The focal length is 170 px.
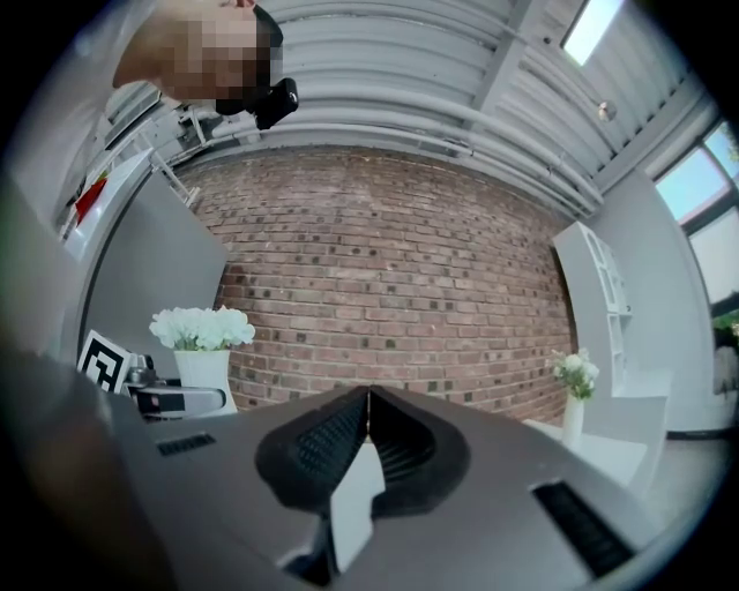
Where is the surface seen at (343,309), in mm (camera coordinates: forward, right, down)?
(713, -113, 56)

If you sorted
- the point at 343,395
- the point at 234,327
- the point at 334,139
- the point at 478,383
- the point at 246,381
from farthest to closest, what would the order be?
1. the point at 334,139
2. the point at 478,383
3. the point at 246,381
4. the point at 234,327
5. the point at 343,395

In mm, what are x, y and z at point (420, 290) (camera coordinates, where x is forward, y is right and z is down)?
(771, 226, -28)

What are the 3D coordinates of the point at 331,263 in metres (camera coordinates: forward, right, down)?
(0.769, -0.176, -0.148)

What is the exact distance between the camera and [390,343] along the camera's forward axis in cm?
69.1

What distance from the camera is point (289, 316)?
2.236 feet

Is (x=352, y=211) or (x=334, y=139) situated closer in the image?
(x=352, y=211)

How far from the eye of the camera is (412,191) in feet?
3.172

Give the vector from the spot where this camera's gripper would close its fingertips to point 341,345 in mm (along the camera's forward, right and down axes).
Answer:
(564, -111, 142)

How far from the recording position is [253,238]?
2.524ft

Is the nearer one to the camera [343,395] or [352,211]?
[343,395]

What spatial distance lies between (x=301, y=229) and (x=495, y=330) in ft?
3.571

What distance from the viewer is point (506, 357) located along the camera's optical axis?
71.0 cm

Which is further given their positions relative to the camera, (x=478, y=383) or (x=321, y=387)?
(x=478, y=383)

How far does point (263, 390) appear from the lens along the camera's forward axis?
1.914 ft

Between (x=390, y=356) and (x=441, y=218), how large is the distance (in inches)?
31.52

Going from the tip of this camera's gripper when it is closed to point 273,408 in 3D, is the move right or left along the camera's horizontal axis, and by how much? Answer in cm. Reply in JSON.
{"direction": "left", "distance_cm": 4.0}

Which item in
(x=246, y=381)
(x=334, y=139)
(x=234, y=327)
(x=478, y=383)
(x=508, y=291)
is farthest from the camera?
(x=334, y=139)

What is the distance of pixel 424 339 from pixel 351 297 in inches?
14.02

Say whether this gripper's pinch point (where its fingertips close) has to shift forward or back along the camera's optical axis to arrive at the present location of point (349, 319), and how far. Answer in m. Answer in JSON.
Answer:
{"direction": "forward", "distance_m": 0.597}

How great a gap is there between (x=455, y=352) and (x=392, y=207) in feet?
2.661

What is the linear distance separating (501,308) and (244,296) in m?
1.255

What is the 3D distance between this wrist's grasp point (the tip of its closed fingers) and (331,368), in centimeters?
59.8

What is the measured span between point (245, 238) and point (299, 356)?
2.176 feet

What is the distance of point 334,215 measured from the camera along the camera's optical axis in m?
0.850

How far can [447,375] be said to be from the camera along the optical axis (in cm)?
66.7

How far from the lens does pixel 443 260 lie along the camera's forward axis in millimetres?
832
